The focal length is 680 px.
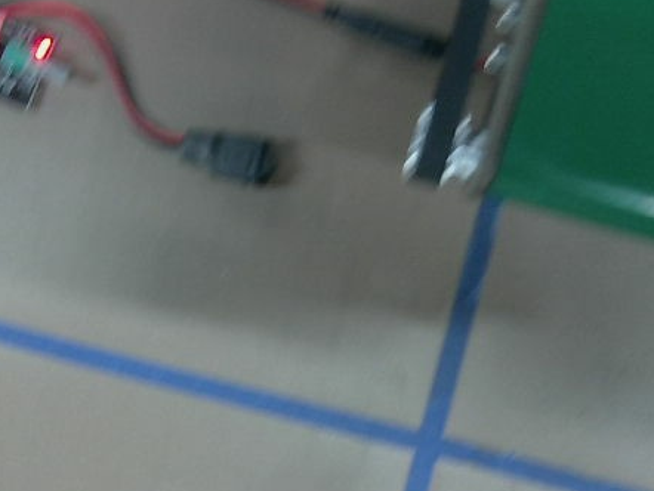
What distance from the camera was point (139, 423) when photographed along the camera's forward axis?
0.309 meters

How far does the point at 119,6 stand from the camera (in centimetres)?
29.9

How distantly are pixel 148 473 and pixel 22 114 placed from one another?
0.565 ft

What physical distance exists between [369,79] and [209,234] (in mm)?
97

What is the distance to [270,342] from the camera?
1.000 feet

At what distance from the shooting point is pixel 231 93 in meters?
0.299

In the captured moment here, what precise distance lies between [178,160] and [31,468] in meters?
0.159

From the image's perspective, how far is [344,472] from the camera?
0.307 metres

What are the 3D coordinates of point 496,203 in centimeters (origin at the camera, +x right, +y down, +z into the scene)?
(7.3, -1.8, 29.7)

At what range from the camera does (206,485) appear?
309 millimetres

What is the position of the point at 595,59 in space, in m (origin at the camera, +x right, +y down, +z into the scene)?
(0.088, -0.061, 0.231)

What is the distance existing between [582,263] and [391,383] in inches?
3.82

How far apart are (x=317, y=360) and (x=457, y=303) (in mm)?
67

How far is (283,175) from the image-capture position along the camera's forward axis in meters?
0.300

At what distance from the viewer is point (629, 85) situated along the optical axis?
230 millimetres

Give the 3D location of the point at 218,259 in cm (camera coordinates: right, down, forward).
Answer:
(-4.8, 0.6, 30.3)

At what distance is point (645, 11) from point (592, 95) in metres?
0.031

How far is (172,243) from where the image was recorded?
304 millimetres
